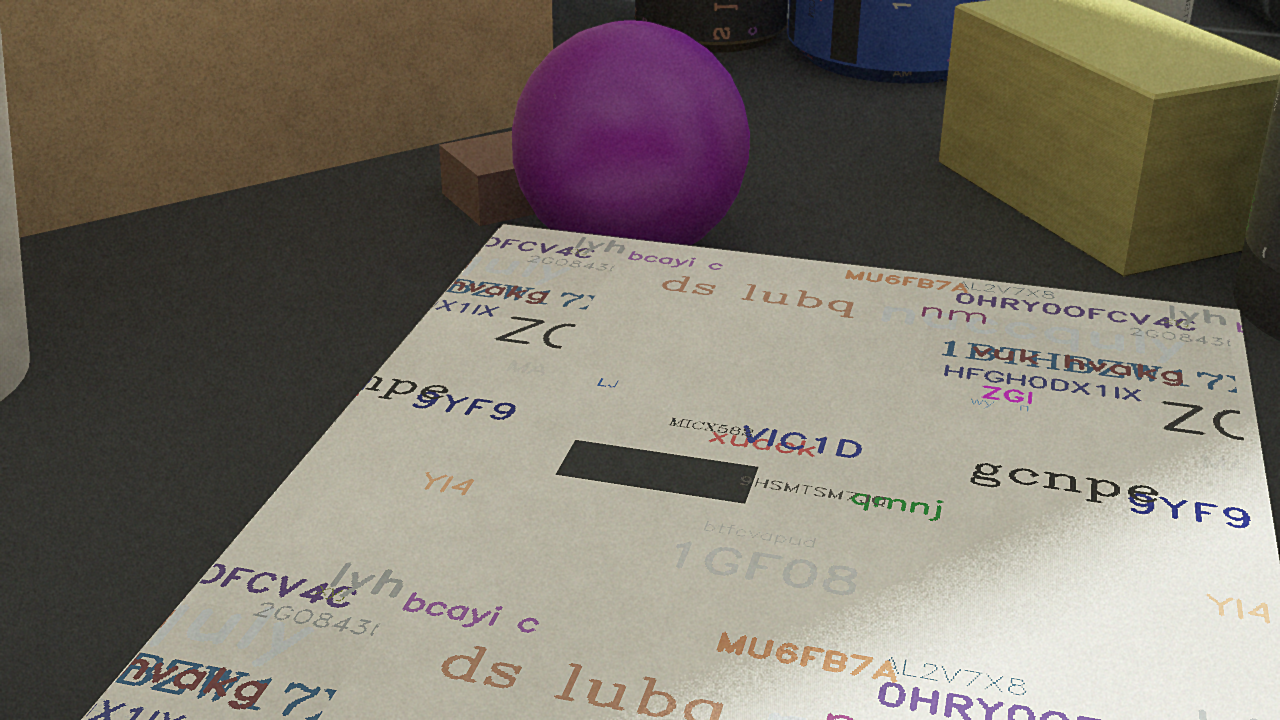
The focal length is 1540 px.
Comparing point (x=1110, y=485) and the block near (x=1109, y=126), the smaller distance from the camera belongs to point (x=1110, y=485).
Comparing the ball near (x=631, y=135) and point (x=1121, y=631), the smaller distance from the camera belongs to point (x=1121, y=631).
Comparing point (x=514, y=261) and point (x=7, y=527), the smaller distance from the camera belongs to point (x=7, y=527).
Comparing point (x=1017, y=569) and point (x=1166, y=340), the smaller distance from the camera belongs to point (x=1017, y=569).
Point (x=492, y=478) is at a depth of 10.0 inches.
